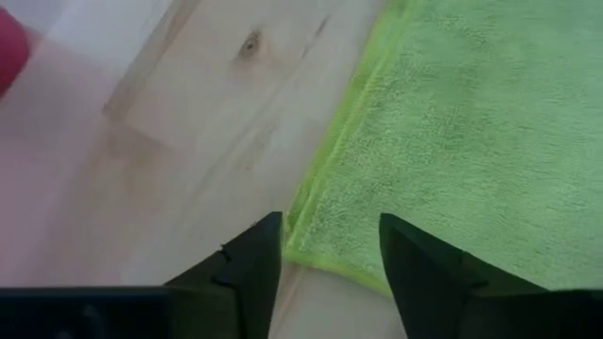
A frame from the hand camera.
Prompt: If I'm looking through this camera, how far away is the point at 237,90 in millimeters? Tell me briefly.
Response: About 153 millimetres.

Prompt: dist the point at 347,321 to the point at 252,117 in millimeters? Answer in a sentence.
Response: It comes to 108 millimetres.

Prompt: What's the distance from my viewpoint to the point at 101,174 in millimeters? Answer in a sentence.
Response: It's 141 millimetres away.

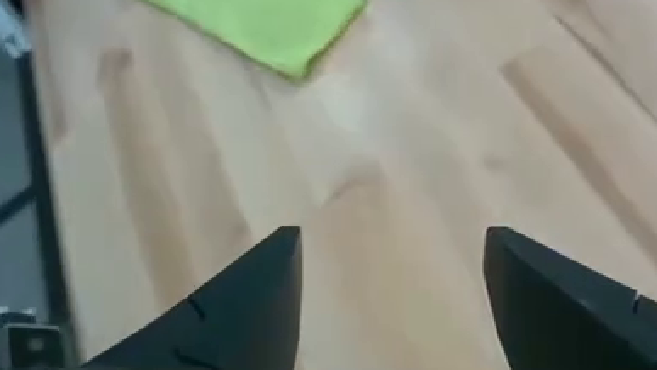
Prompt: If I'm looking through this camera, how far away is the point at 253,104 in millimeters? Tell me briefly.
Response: About 386 millimetres.

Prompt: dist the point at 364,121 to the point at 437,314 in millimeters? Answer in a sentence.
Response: It comes to 129 millimetres.

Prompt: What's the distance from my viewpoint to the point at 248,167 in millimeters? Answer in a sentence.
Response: It's 368 millimetres away.

